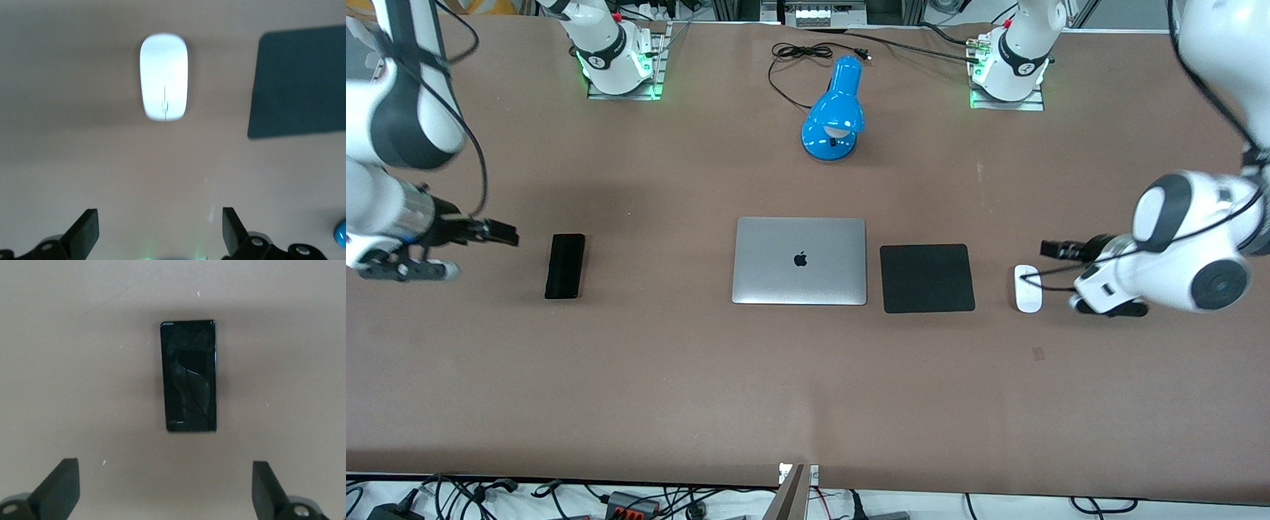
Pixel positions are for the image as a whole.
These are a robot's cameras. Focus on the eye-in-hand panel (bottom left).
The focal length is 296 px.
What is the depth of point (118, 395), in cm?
41.1
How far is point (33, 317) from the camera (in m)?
0.383
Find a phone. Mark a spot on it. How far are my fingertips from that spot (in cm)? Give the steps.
Where the fingertips would meet: at (168, 467), depth ≈ 16.4 cm
Phone: at (188, 376), depth ≈ 39.3 cm
Ahead = object depth − fingertip depth = 39.3 − 16.4 = 22.9 cm
Right of the fingertips ≈ 1.2 cm
Down from the fingertips ≈ -3.8 cm
Distance = √(ahead² + right² + down²) = √(22.9² + 1.2² + (-3.8)²) = 23.2 cm
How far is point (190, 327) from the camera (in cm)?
37.7
